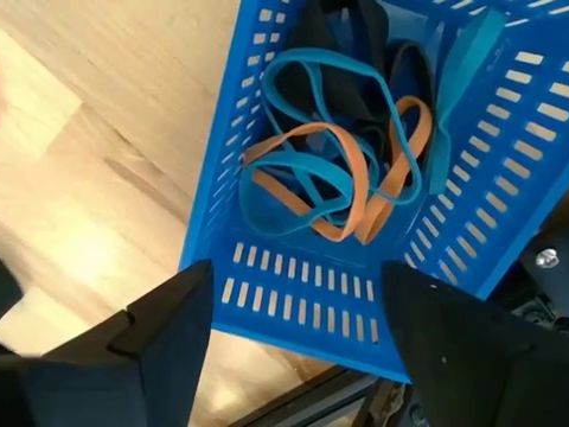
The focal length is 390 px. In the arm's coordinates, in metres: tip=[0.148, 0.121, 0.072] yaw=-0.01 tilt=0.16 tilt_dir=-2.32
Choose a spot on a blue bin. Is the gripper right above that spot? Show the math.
Blue bin: pixel (505, 155)
Going straight down, the gripper lands at: (307, 189)
Error right in the image ≈ 0.074 m
Error up in the image ≈ 0.019 m
Image right, in the arm's axes = (cos(yaw), sin(yaw)) = (cos(-0.01), sin(-0.01)) = (1.000, -0.010)
Image up, in the arm's axes = (-sin(yaw), cos(yaw)) = (0.010, 1.000)
Move = error right * image right + error up * image up = 0.074 * (1.000, -0.010) + 0.019 * (0.010, 1.000) = (0.074, 0.018) m
Goal = tip + move = (0.148, 0.121) + (0.074, 0.018) = (0.222, 0.139) m
Distance to move = sqrt(0.074^2 + 0.018^2) = 0.076 m
Lined up (within 0.02 m)? 0.076 >= 0.02, so no
